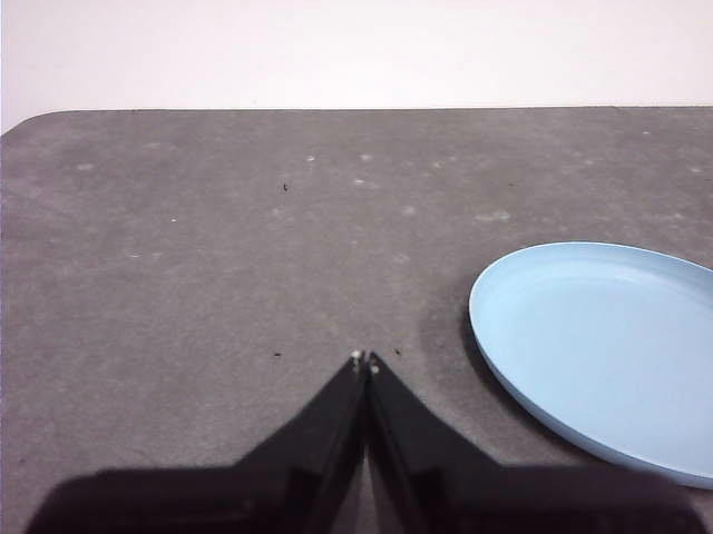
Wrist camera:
What's the z-distance of the spot at 337,348 from the camera? Answer: 31.0cm
Report the depth value at the spot at 631,178. Answer: 55.6cm
For this image, determine the depth of the spot at 353,259. Answer: 39.8cm
